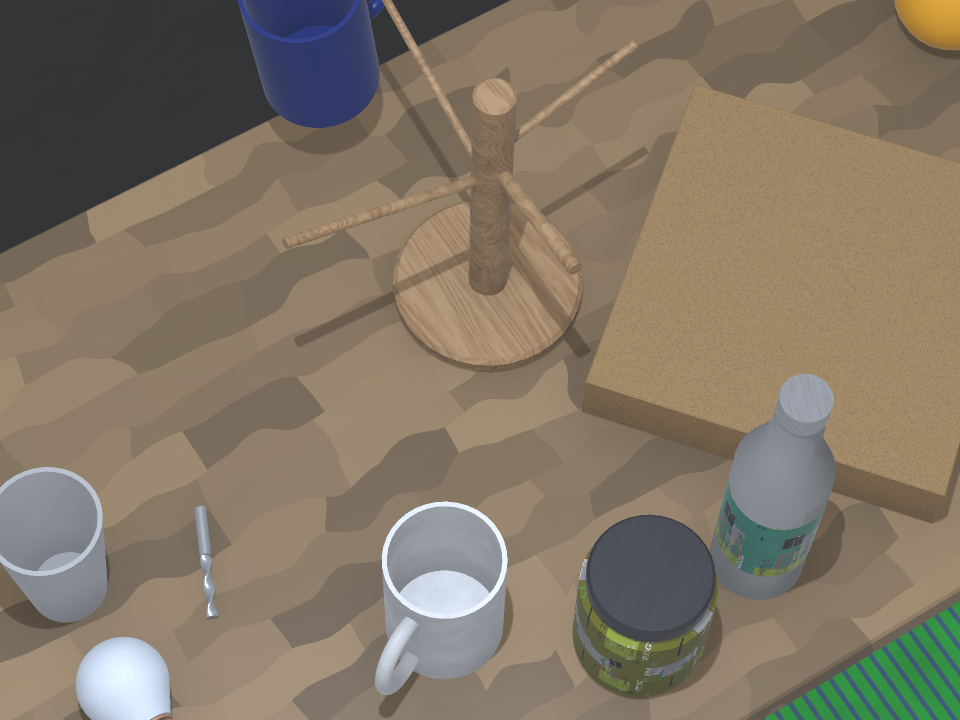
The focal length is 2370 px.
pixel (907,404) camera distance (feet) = 5.0
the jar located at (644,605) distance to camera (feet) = 4.5
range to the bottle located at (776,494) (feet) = 4.5
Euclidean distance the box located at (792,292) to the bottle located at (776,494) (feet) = 0.7
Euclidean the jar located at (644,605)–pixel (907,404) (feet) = 0.8
